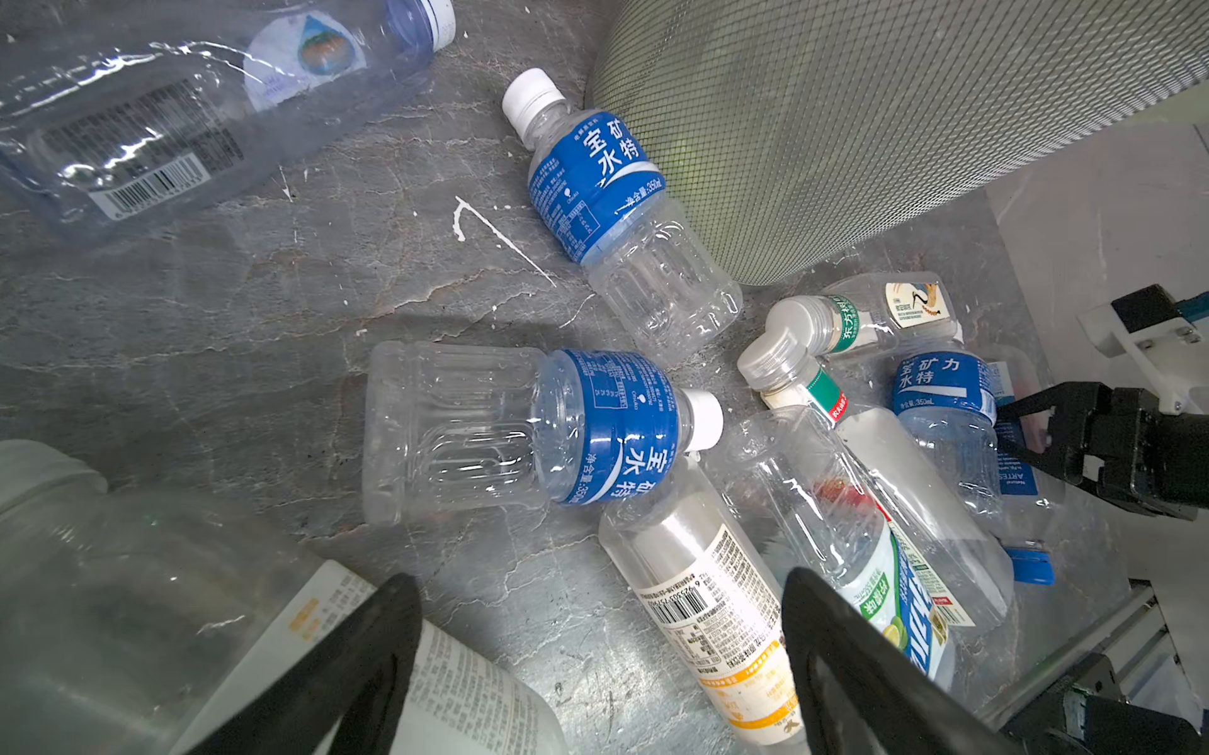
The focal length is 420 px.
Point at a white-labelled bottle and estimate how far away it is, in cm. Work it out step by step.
Position in the image: (682, 552)
Opposite edges: (674, 648), (775, 581)
Apparent size = √((775 − 674)² + (648 − 581)²) = 121 px
Actual size ≈ 5.3 cm
Depth = focal length × actual size ÷ apparent size = 420 × 5.3 ÷ 121 = 18.4 cm
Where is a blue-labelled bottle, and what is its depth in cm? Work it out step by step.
Position in the image: (602, 202)
Opposite edges: (518, 77), (705, 343)
Apparent size = √((705 − 518)² + (343 − 77)²) = 325 px
Actual size ≈ 16.1 cm
Depth = focal length × actual size ÷ apparent size = 420 × 16.1 ÷ 325 = 20.8 cm
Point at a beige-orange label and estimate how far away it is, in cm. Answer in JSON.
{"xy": [715, 609], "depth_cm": 17.9}
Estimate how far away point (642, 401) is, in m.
0.177
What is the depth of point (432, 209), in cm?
22.4
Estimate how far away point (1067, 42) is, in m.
0.138
